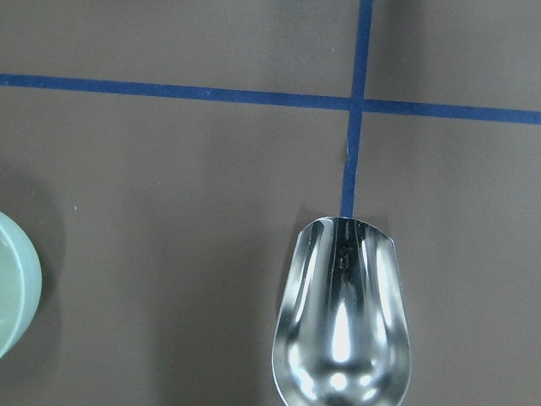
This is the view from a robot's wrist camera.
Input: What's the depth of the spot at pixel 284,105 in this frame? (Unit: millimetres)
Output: 314
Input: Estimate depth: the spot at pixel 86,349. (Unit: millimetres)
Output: 325
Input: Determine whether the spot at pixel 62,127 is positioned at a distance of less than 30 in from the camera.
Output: yes
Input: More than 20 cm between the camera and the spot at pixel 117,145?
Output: yes
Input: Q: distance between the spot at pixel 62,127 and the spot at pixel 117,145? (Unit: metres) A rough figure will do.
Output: 0.05
